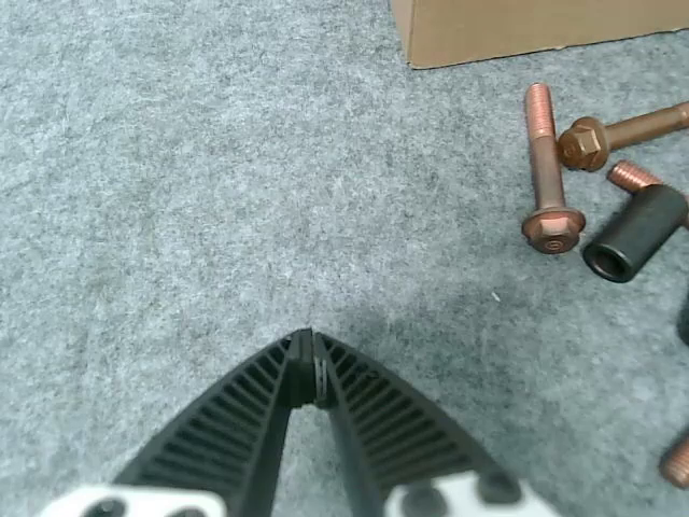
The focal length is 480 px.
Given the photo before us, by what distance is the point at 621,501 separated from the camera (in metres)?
0.15

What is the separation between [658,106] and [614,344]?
0.11m

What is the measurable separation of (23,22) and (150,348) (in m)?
0.19

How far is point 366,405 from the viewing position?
9.9cm

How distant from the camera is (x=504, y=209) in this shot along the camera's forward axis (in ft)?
0.61

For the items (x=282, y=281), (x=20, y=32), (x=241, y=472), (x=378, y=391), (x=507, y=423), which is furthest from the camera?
(x=20, y=32)

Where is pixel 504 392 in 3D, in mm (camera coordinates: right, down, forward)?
(54, 44, 161)

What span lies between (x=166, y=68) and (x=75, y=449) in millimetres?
165

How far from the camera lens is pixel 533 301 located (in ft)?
0.57

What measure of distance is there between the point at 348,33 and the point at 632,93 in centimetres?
12.7

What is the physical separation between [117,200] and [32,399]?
8.0 cm

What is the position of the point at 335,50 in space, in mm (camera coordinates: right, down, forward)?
(-3, -96, 226)

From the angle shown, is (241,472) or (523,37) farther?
(523,37)

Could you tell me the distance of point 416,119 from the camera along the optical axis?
0.680 feet

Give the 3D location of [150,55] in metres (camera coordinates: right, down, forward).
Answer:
(-0.091, -0.096, 0.230)

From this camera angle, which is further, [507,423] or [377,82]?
[377,82]

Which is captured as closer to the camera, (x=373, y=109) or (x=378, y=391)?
(x=378, y=391)

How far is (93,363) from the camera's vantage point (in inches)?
6.82

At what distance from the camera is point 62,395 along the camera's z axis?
6.66 inches

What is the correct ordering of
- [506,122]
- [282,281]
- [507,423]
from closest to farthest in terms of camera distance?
[507,423] < [282,281] < [506,122]

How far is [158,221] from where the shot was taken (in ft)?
0.64

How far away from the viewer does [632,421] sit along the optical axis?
6.14 inches

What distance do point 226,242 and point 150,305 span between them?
3.6 cm
